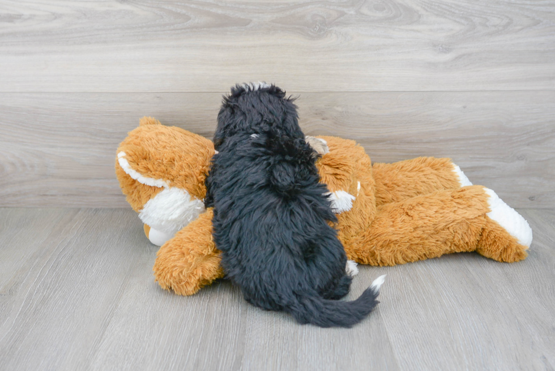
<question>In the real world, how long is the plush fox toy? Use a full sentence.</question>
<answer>A ruler laid along the plush fox toy would read about 58.4 centimeters.</answer>
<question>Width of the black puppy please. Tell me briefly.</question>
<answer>Measured across, the black puppy comes to 15.6 centimeters.</answer>
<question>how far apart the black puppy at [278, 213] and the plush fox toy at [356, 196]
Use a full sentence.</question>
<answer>Taking depth into account, the black puppy at [278, 213] and the plush fox toy at [356, 196] are 15.2 centimeters apart.</answer>
